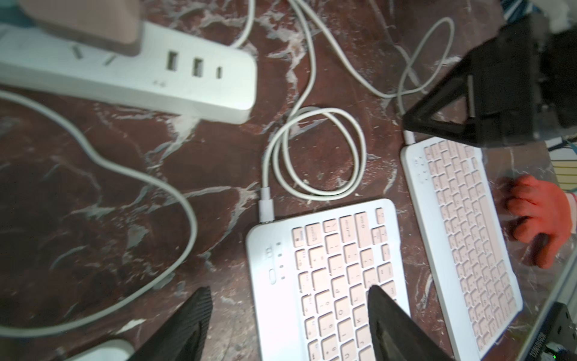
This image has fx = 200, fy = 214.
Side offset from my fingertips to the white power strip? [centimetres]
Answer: 6.0 centimeters left.
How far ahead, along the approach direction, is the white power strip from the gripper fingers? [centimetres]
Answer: Approx. 7.6 centimeters.
